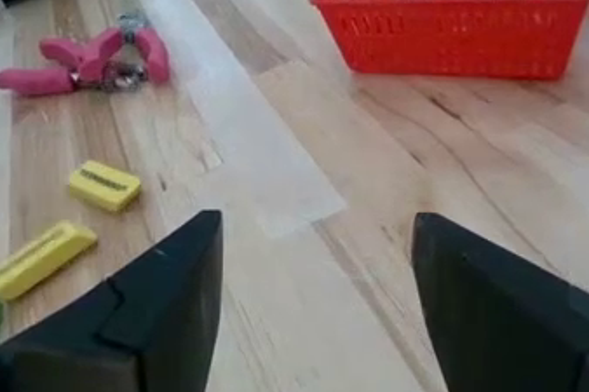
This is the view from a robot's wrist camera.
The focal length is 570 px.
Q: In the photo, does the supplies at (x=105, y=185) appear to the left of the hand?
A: Yes.
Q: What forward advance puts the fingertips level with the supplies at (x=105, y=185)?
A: 19.6 centimetres.
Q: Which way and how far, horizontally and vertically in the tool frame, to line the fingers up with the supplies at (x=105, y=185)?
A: Left: 10.2 centimetres; down: 8.3 centimetres.
